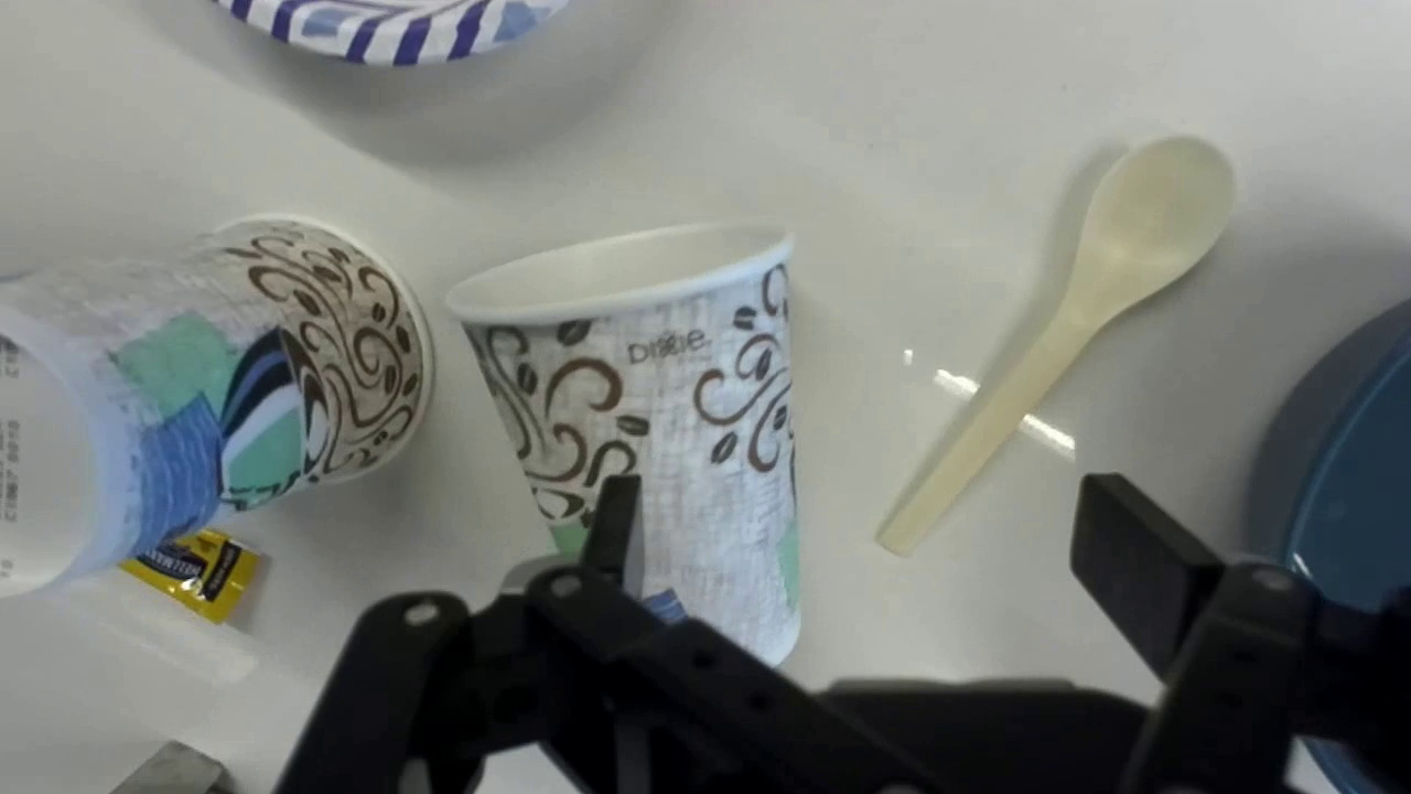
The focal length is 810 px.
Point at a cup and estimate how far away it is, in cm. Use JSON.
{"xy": [624, 326], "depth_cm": 17.3}
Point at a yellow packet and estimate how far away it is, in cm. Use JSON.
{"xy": [198, 566], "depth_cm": 27.0}
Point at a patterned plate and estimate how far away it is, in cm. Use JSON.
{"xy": [369, 31], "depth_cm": 20.0}
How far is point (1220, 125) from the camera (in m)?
0.220
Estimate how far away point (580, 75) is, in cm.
23.1
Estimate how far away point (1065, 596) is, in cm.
25.5
